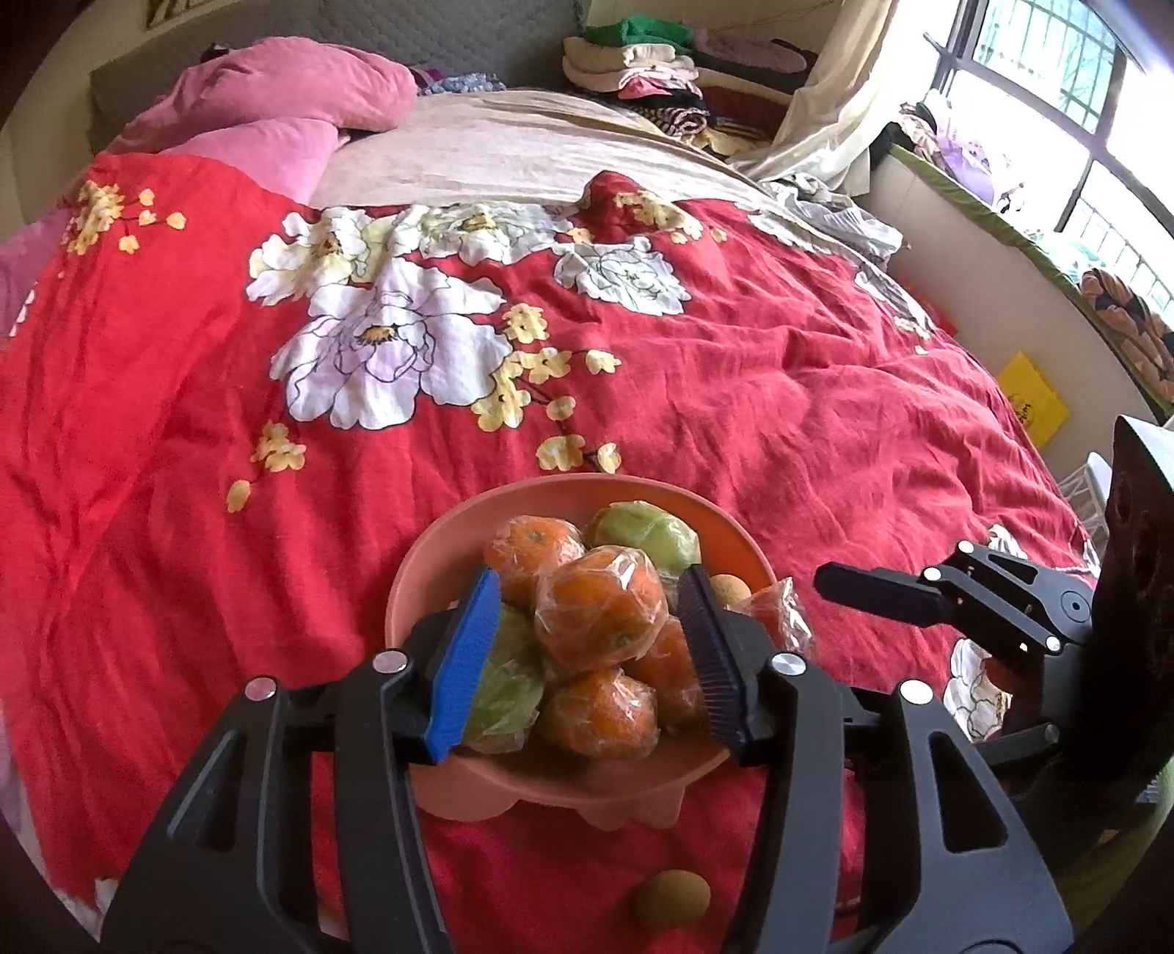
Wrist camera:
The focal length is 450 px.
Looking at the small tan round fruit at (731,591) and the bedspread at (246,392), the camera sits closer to the small tan round fruit.
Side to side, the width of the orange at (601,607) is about 4.2 centimetres.
